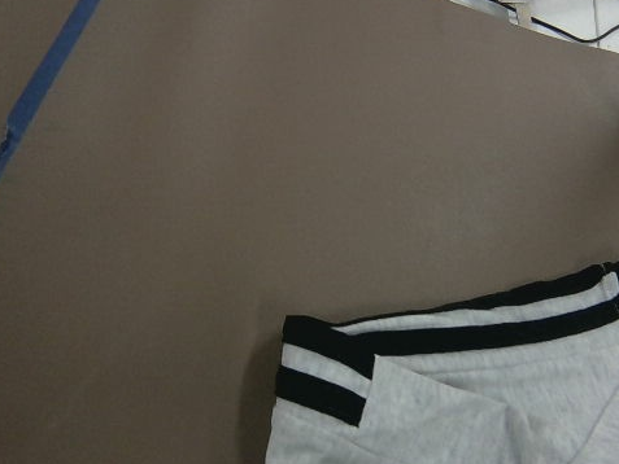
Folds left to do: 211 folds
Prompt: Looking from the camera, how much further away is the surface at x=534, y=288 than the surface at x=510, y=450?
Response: 4.8 centimeters.

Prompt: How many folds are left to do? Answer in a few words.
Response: 211 folds

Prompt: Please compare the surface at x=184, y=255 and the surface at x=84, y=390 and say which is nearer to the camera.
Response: The surface at x=84, y=390.

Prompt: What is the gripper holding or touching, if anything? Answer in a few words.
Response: Nothing visible; no gripper in view.

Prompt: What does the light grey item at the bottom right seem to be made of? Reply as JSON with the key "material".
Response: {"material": "fabric"}

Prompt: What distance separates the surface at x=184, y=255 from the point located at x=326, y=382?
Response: 8.8 centimeters.

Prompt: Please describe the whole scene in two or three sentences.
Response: A light grey piece of fabric with black and white striped edging lies on a plain brown surface. A strip of blue tape runs along the surface at the upper left. At the top right, past the edge of the surface, there is a dark cable against a white background.

